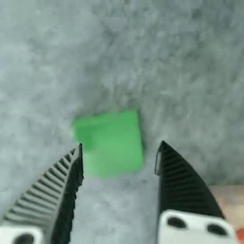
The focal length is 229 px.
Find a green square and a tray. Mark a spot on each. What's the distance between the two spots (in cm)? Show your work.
Green square: pixel (109, 143), depth ≈ 12.7 cm
Tray: pixel (243, 195), depth ≈ 14.6 cm
Gap in the image plane ≈ 9.1 cm
Depth gap = 14.6 - 12.7 = 1.9 cm
Straight-line distance = √(gap in the image plane² + depth gap²) = √(9.1² + 1.9²) = 9.3 cm
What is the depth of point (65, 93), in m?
0.124
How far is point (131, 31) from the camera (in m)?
0.113
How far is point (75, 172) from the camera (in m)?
0.113
